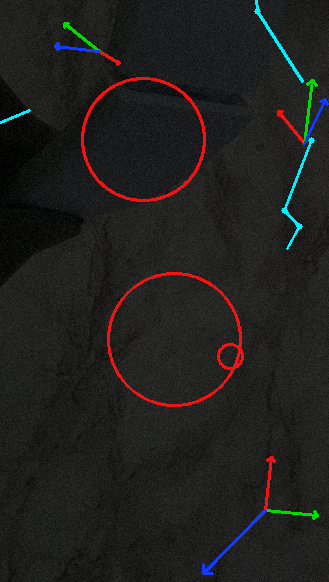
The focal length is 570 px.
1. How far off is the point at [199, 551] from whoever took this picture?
0.477m
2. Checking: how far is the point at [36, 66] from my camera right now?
0.429m
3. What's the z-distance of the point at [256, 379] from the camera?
0.464m
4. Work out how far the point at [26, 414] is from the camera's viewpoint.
0.459m
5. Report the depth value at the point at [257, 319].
0.459m
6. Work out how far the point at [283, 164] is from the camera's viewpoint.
0.447m
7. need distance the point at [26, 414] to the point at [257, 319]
0.196m
